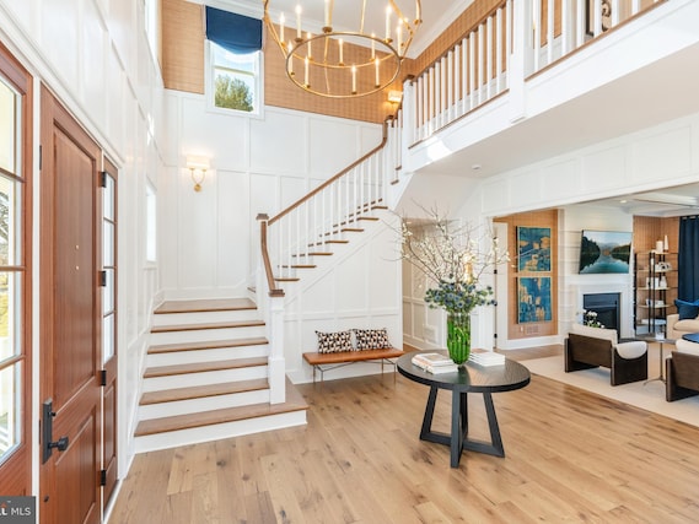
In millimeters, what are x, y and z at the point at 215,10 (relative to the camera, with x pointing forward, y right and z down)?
(5520, -2087, -3914)

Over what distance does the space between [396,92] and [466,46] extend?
2.79 meters

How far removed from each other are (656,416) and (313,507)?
3692 millimetres

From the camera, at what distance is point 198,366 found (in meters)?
3.79

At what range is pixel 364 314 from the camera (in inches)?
213

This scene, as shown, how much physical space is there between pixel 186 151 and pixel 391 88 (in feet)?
12.8

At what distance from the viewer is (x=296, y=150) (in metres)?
6.11

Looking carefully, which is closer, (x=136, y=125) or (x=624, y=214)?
(x=136, y=125)

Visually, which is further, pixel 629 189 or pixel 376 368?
pixel 376 368

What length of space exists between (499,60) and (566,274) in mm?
4904

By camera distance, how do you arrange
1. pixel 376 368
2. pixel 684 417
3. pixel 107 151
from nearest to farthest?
pixel 107 151 → pixel 684 417 → pixel 376 368

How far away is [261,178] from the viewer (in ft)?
19.3

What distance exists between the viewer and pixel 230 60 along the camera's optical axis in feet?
19.0

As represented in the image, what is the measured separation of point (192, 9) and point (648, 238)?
10333 mm

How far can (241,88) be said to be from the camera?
231 inches

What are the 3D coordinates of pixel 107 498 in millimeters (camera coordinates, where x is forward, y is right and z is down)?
(2413, -1654, 1617)

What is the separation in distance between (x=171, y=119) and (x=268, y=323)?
3639 millimetres

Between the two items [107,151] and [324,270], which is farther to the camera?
[324,270]

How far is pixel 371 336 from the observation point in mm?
5170

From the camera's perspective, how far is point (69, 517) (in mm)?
1730

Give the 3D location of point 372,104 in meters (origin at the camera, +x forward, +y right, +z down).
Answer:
(6.73, 0.43, -2.96)

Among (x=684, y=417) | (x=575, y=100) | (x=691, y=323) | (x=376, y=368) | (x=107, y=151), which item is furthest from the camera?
(x=691, y=323)

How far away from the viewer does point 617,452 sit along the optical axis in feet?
10.2
